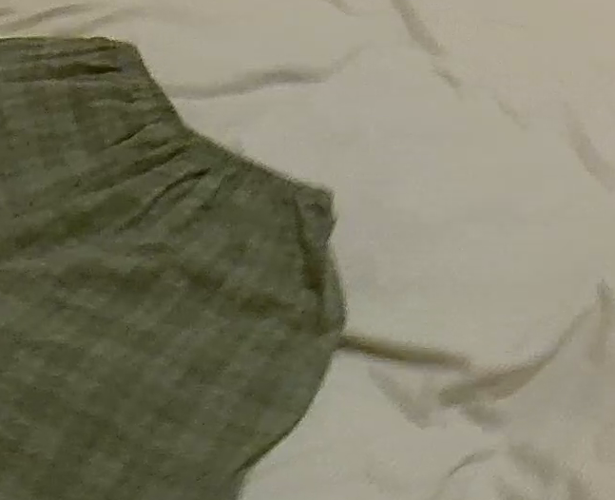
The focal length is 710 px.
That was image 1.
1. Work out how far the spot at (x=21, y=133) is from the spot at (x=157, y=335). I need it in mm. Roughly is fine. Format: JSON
{"value_mm": 217}
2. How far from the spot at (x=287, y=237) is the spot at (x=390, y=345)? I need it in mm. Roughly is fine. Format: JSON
{"value_mm": 103}
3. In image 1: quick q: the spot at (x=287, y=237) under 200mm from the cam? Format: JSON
{"value": false}
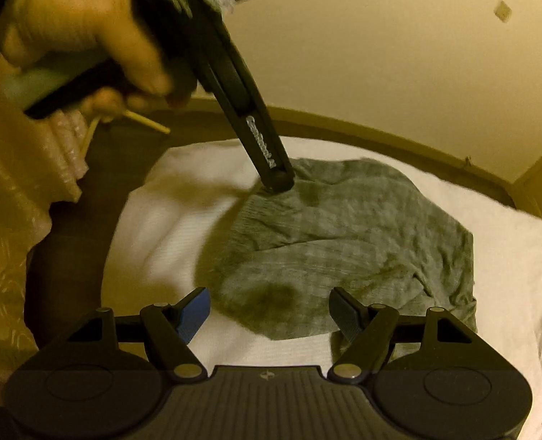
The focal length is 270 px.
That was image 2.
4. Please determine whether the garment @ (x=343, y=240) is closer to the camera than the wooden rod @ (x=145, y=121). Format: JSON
{"value": true}
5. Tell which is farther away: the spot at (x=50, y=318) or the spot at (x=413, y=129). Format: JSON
{"value": "spot at (x=413, y=129)"}
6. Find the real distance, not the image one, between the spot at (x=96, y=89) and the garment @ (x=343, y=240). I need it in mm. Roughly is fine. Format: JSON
{"value_mm": 236}
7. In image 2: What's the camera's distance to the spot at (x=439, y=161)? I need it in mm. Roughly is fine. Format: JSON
{"value_mm": 1766}
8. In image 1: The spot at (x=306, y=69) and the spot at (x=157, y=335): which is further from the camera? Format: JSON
{"value": "spot at (x=306, y=69)"}
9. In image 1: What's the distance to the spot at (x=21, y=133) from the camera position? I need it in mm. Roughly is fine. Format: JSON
{"value_mm": 503}
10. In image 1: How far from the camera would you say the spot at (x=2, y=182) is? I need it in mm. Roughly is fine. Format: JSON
{"value_mm": 473}
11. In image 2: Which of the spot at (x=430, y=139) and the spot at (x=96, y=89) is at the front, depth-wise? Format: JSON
{"value": "spot at (x=96, y=89)"}
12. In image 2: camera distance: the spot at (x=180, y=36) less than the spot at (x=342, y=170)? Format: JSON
{"value": true}
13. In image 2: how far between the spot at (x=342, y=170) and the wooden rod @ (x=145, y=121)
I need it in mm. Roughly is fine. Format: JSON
{"value_mm": 1412}
